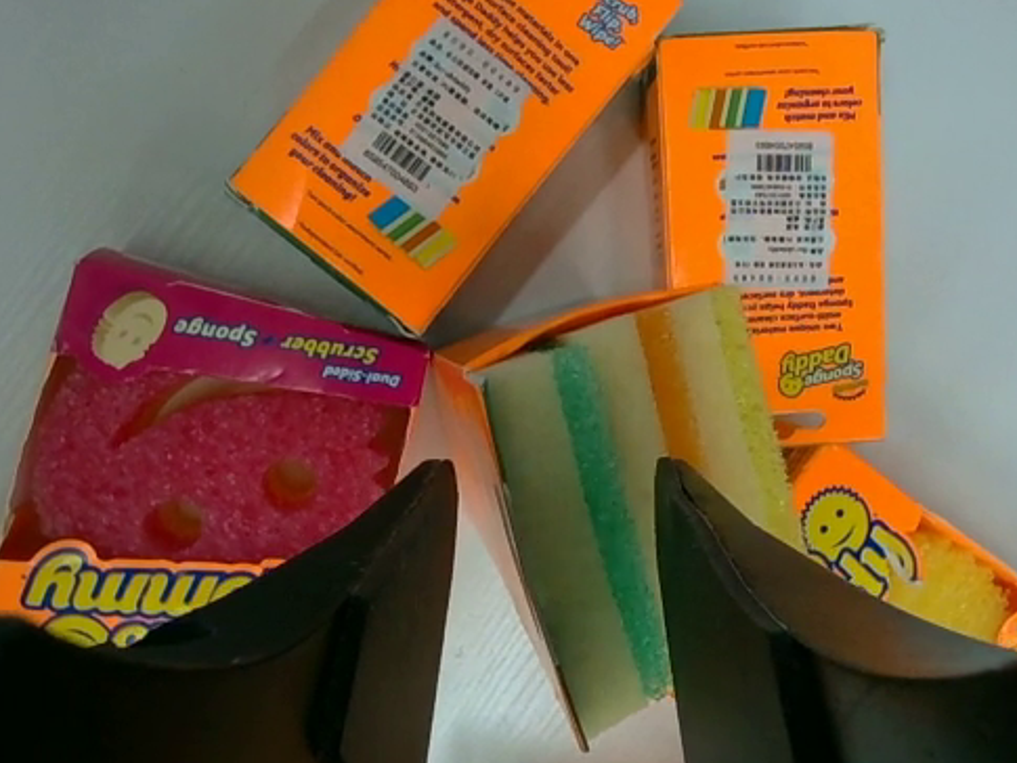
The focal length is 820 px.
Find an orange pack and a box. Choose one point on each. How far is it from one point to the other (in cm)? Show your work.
Orange pack: pixel (516, 24), depth ≈ 23.9 cm
Box: pixel (170, 464), depth ≈ 23.6 cm
Gap in the image plane ≈ 16.3 cm
Depth gap = 23.9 − 23.6 = 0.3 cm
Straight-line distance = √(gap in the image plane² + depth gap²) = √(16.3² + 0.3²) = 16.3 cm
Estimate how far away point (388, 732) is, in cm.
8.8
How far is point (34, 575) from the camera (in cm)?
23.0
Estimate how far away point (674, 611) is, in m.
0.114
